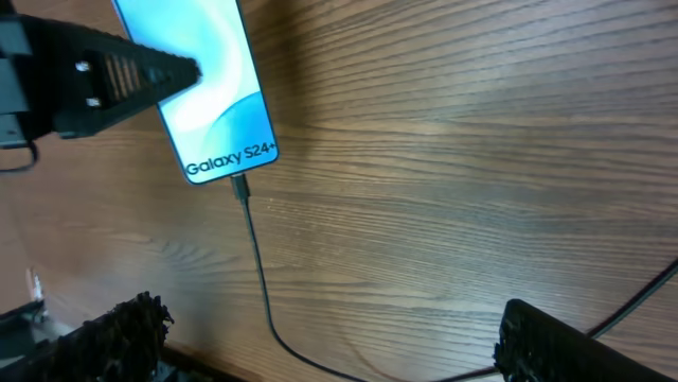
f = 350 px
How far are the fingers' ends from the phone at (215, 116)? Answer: Around 19.8 cm.
